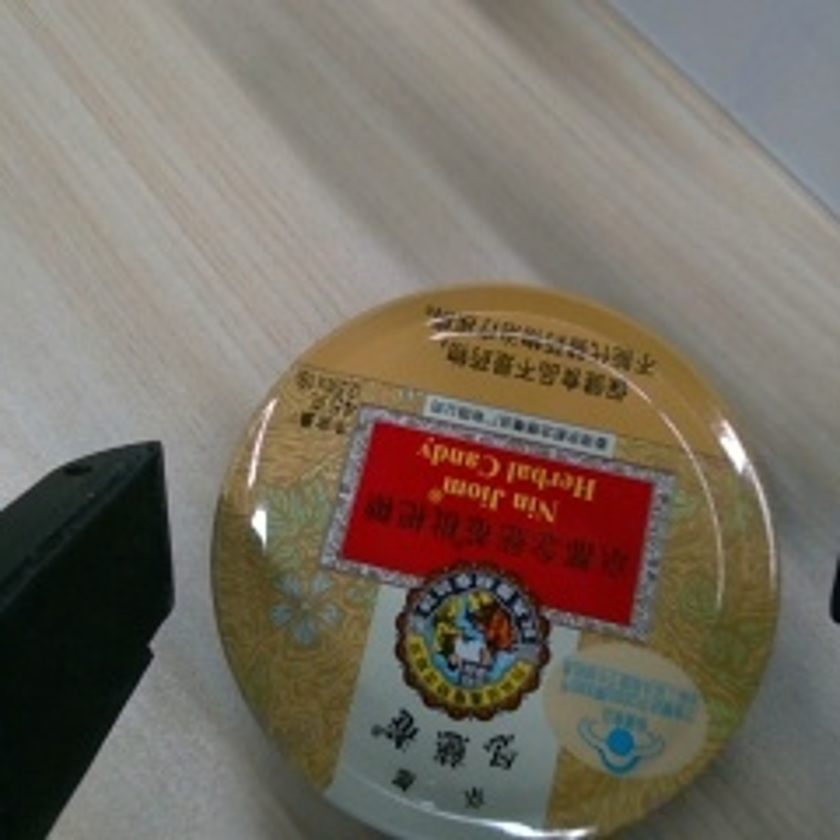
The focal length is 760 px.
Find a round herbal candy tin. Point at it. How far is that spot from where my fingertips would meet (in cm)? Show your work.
Where the fingertips would meet: at (486, 464), depth ≈ 11.2 cm
Round herbal candy tin: at (495, 565), depth ≈ 9.4 cm
Forward = object depth − fingertip depth = 9.4 − 11.2 = -1.8 cm
Right of the fingertips ≈ 0.0 cm
Down from the fingertips ≈ 1.1 cm
Total distance = √(forward² + right² + down²) = √((-1.8)² + 0.0² + 1.1²) = 2.1 cm
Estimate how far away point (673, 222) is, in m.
0.130
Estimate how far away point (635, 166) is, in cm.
13.2
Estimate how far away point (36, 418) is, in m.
0.123
